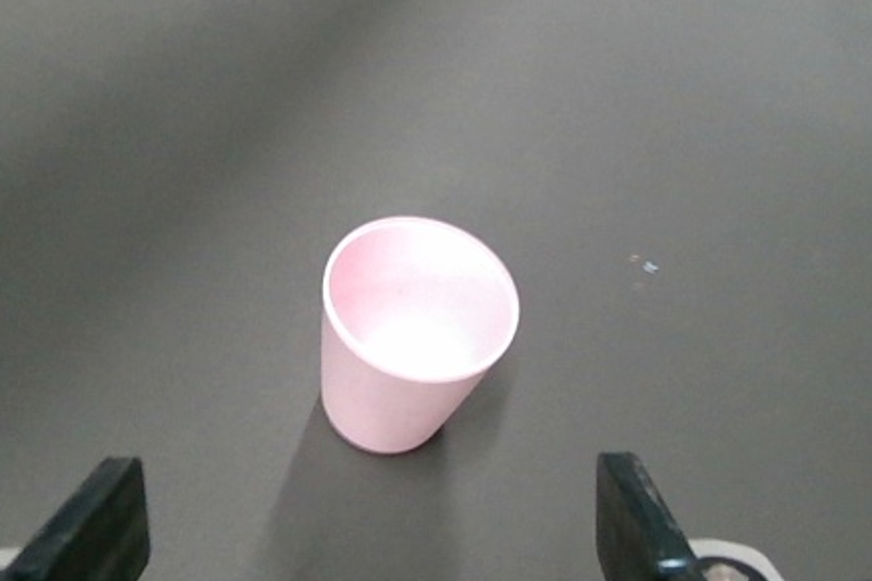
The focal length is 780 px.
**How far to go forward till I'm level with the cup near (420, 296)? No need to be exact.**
7 in

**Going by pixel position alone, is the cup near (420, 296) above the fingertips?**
yes

